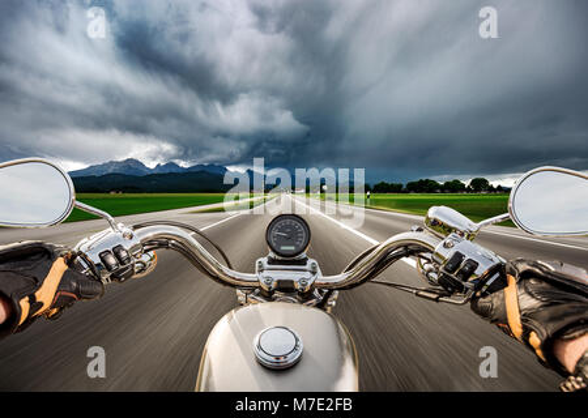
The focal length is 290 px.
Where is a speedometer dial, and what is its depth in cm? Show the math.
Position in the image: (288, 235)
Edge pixels: (265, 239), (309, 231)
Apparent size = √((309 - 265)² + (239 - 231)²) = 45 px
Actual size ≈ 10.7 cm
Distance from the camera = focal length · actual size / apparent size = 290 · 10.7 / 45 = 69.0 cm
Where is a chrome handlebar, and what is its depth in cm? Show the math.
Position in the image: (251, 281)
Edge pixels: (136, 237), (431, 250)
Apparent size = √((431 - 136)² + (250 - 237)²) = 295 px
Actual size ≈ 61.5 cm
Distance from the camera = focal length · actual size / apparent size = 290 · 61.5 / 295 = 60.5 cm
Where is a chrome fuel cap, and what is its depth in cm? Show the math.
Position in the image: (277, 348)
Edge pixels: (254, 348), (302, 348)
Apparent size = 302 - 254 = 48 px
Actual size ≈ 6.5 cm
Distance from the camera = focal length · actual size / apparent size = 290 · 6.5 / 48 = 39.3 cm
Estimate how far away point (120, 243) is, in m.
0.54
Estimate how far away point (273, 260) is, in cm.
64.3
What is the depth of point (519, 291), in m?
0.47
